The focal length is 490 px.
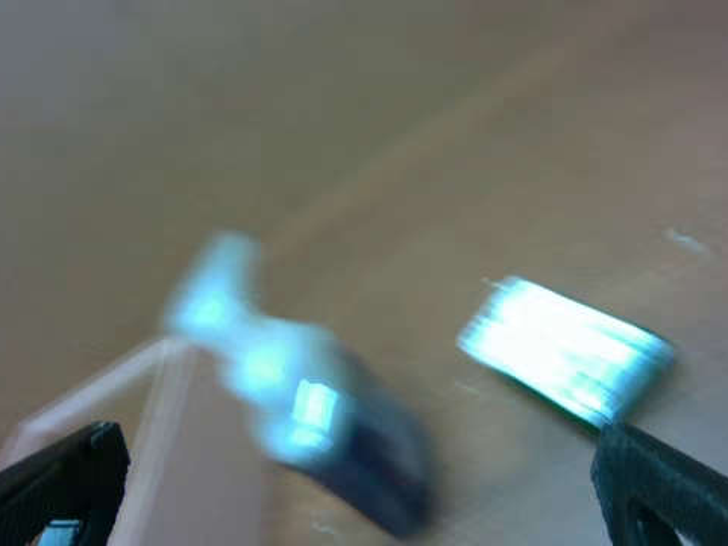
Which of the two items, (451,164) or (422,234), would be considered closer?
(422,234)

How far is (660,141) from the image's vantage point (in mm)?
351

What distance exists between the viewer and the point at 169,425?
0.962ft

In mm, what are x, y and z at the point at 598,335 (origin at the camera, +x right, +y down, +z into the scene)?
(116, 31, 245)

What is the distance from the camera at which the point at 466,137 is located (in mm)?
516

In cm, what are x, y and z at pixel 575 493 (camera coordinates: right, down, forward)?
(9.9, 10.3, 23.1)

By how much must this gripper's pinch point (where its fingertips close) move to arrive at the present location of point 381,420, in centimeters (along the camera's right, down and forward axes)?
(1.1, 4.0, 15.3)

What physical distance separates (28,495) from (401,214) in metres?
0.437

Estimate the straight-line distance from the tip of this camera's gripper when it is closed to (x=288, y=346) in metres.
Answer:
0.125

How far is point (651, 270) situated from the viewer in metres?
0.286

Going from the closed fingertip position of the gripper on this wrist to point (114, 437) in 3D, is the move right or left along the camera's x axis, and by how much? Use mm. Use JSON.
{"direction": "left", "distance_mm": 46}

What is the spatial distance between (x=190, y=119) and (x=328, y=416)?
0.465m

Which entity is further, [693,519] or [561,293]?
[561,293]

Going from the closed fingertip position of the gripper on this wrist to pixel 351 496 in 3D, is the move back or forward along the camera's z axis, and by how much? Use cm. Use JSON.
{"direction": "forward", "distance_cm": 13.9}

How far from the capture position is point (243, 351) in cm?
21.3

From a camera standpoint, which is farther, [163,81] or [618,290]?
[163,81]

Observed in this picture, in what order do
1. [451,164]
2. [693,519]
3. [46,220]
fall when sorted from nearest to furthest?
[693,519]
[451,164]
[46,220]

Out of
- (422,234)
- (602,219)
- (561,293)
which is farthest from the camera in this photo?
(422,234)

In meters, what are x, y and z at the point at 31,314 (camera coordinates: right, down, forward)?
(-0.478, 0.060, 0.691)

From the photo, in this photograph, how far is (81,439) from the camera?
8.2 cm

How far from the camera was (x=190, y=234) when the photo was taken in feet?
2.134

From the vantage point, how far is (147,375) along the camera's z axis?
14.82 inches

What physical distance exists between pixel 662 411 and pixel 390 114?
0.454 m

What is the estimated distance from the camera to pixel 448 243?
1.356ft

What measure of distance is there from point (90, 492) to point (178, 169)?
0.568 metres

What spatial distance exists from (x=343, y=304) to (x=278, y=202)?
24.8 centimetres

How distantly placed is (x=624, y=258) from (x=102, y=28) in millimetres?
535
